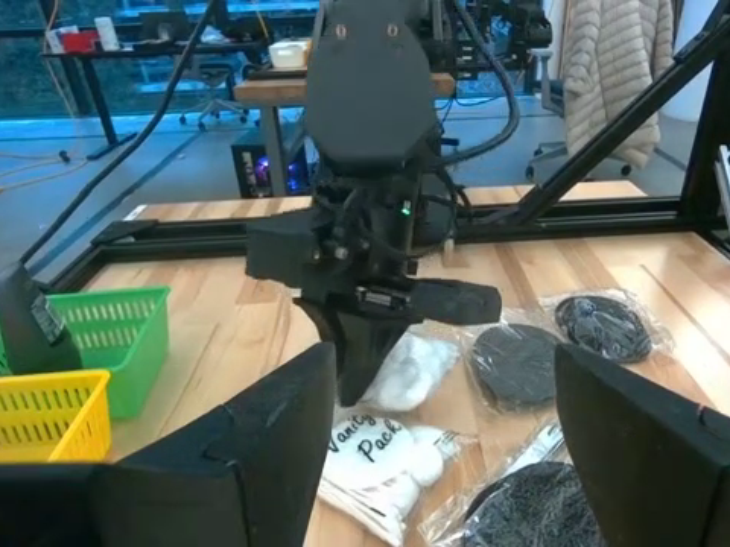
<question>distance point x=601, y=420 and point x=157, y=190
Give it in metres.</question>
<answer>3.476 metres.</answer>
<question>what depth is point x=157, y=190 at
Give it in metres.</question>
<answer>3.238 metres.</answer>
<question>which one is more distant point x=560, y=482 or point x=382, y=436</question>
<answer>Point x=382, y=436.</answer>
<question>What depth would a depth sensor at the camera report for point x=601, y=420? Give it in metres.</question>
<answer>0.081 metres.</answer>
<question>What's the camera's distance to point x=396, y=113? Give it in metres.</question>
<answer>0.230 metres.</answer>
